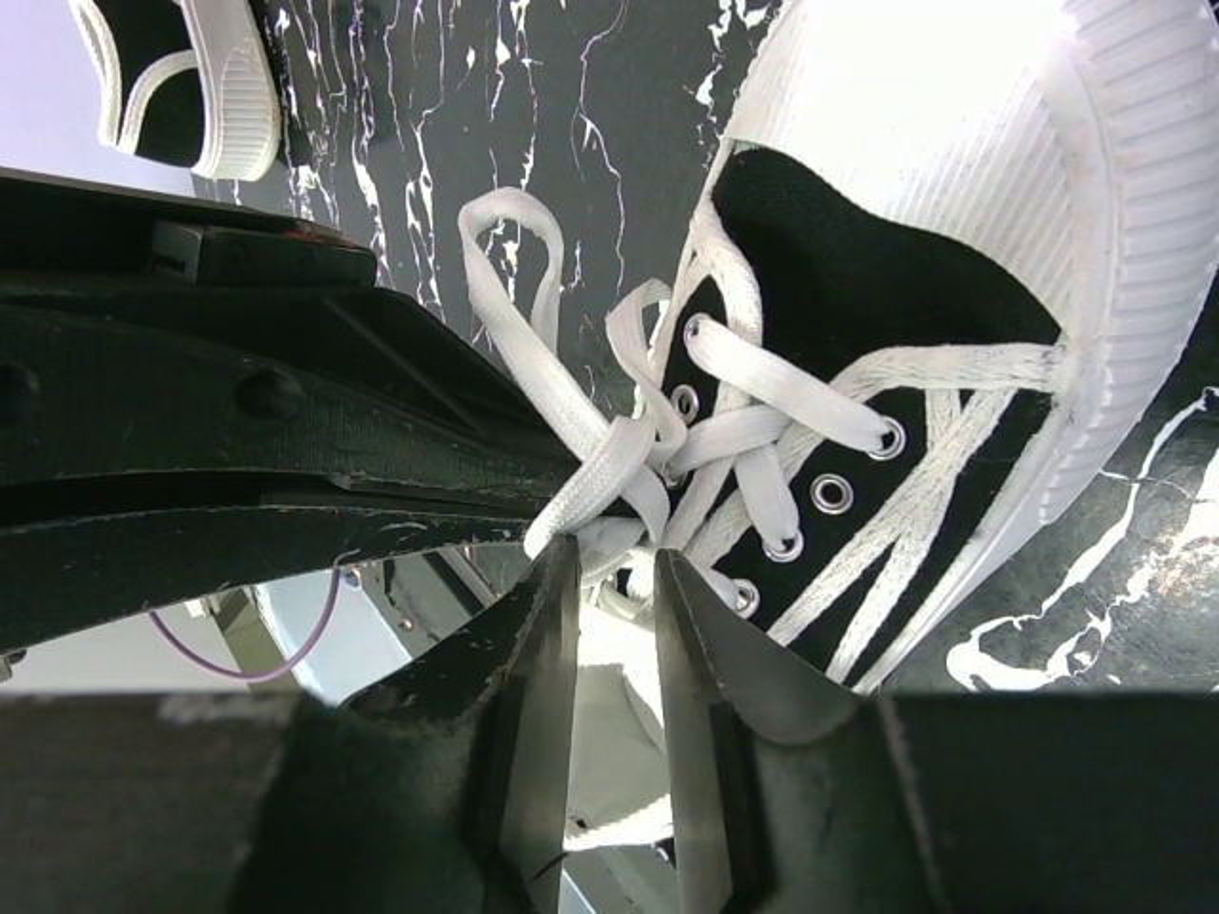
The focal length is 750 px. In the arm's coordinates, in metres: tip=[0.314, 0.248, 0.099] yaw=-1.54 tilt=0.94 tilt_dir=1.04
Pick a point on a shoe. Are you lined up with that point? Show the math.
Shoe: at (187, 90)
Spot straight below the gripper: (623, 555)
Gap right in the image ~ -0.378 m
Gap up in the image ~ 0.101 m
Image right, in the arm's axes = (cos(yaw), sin(yaw)) = (cos(-1.54), sin(-1.54)) = (0.031, -1.000)
Image up, in the arm's axes = (-sin(yaw), cos(yaw)) = (1.000, 0.031)
Move = gap right * image right + gap up * image up = -0.378 * (0.031, -1.000) + 0.101 * (1.000, 0.031) = (0.089, 0.381) m
New position = tip + move = (0.314, 0.248) + (0.089, 0.381) = (0.403, 0.629) m
Length of the move = sqrt(0.089**2 + 0.381**2) = 0.391 m
Lined up (within 0.02 m)? 0.391 >= 0.02, so no
